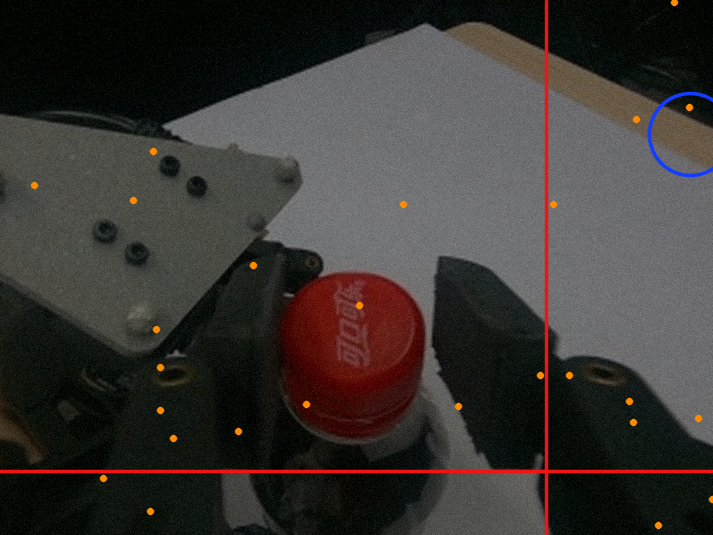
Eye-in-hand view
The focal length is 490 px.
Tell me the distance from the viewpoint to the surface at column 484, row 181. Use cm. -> 42.7 cm
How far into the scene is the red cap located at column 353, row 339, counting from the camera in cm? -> 9.5 cm
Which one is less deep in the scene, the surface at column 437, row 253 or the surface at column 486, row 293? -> The surface at column 486, row 293
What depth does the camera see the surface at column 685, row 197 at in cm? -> 41.9 cm
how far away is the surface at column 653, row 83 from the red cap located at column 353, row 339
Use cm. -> 210.7 cm
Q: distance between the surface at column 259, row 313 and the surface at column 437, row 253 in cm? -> 30.3 cm
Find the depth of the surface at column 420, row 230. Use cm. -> 38.9 cm
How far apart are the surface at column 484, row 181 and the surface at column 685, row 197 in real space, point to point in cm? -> 16.1 cm
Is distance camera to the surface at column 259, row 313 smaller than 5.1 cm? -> Nope
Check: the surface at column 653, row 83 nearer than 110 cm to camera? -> Nope
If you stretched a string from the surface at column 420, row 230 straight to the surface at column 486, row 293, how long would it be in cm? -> 29.8 cm
